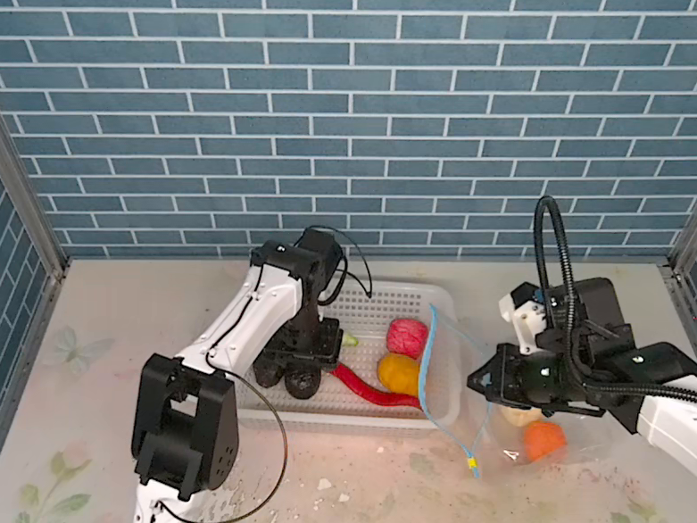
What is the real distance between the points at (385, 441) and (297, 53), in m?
0.588
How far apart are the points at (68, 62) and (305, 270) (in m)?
0.520
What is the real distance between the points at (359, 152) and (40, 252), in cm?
62.2
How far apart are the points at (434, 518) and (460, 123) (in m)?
0.606
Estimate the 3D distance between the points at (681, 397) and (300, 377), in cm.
56.4
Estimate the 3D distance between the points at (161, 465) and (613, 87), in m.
0.848
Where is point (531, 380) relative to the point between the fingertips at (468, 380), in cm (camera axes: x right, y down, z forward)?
4.7, -1.1, -11.4
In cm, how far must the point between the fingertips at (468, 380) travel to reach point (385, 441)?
21.2
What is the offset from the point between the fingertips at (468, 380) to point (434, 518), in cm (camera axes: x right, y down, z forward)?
-3.4, 20.1, 7.9
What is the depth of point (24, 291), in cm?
117.1
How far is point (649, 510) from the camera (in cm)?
92.8
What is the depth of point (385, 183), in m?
1.138
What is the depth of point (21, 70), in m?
0.973
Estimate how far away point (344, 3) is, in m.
0.900
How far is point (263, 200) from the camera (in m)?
1.165
